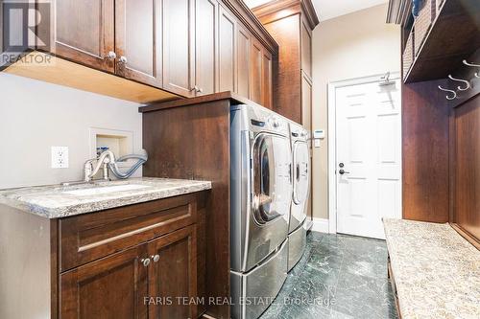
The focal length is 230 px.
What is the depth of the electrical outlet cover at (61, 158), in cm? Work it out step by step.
Edges: (60, 146), (60, 168)
Actual span ≈ 13.2 cm
Apparent span = 168 − 146 = 22 px
Depth = focal length × actual span ÷ apparent span = 230 × 13.2 ÷ 22 = 138.0 cm
